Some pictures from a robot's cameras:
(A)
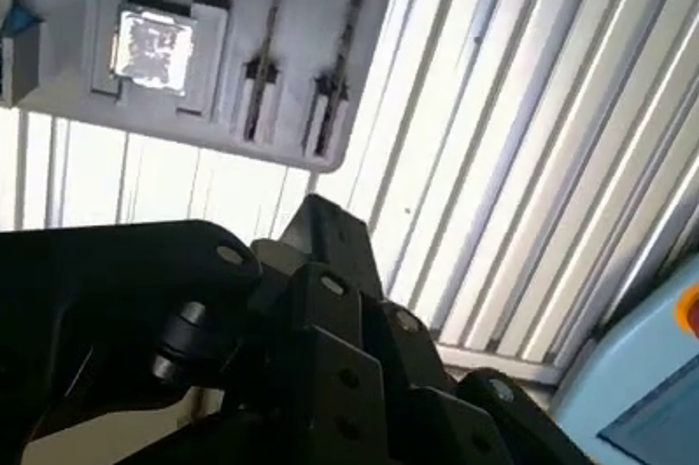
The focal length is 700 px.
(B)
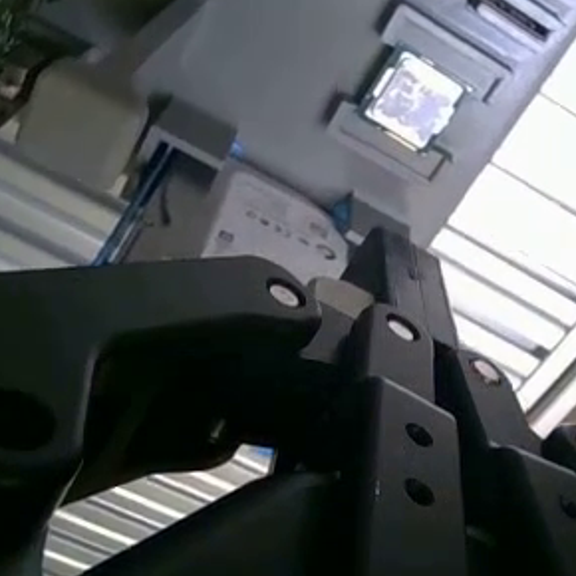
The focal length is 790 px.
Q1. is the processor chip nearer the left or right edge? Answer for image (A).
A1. Left

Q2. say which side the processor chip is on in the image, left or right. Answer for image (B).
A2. Right

